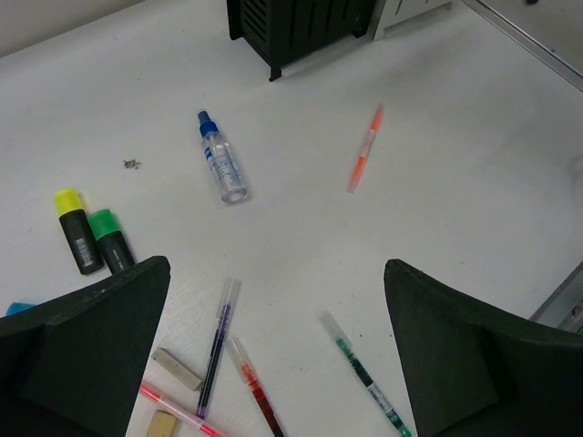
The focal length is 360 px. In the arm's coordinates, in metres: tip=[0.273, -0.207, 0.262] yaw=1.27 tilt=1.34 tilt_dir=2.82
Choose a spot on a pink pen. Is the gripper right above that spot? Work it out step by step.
Pink pen: pixel (178, 409)
Spot straight below the gripper: (263, 342)
Error right in the image ≈ -0.078 m
Error up in the image ≈ -0.062 m
Image right, in the arm's axes = (cos(yaw), sin(yaw)) = (cos(1.27), sin(1.27)) = (0.296, 0.955)
Image up, in the arm's axes = (-sin(yaw), cos(yaw)) = (-0.955, 0.296)
Move = error right × image right + error up × image up = -0.078 × (0.296, 0.955) + (-0.062) × (-0.955, 0.296) = (0.036, -0.093) m
Goal = tip + move = (0.273, -0.207) + (0.036, -0.093) = (0.309, -0.300) m
Length of the move = √(0.036² + (-0.093)²) = 0.100 m
Lined up (within 0.02 m)? 0.100 ≥ 0.02, so no
